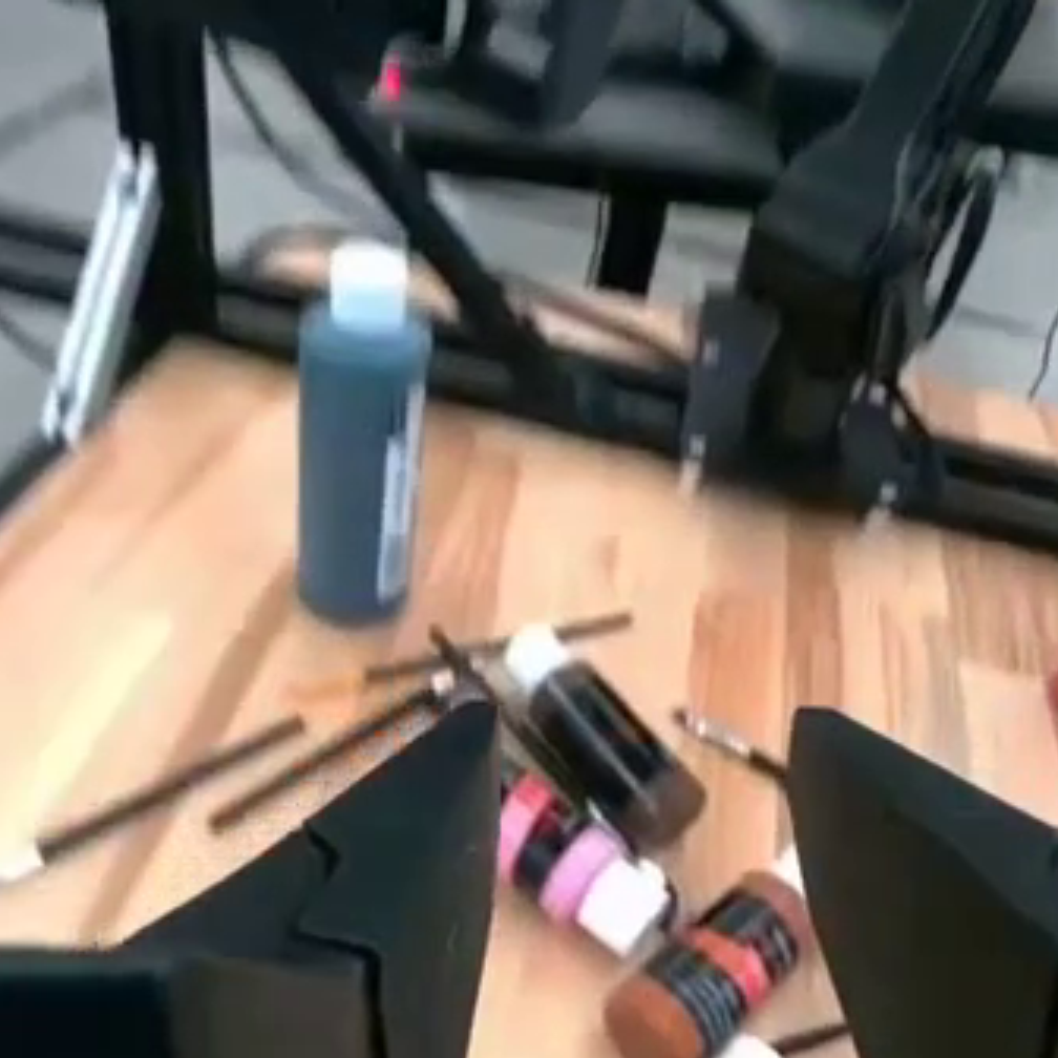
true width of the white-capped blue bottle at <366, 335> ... 4.7 cm.
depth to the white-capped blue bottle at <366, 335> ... 36.7 cm.
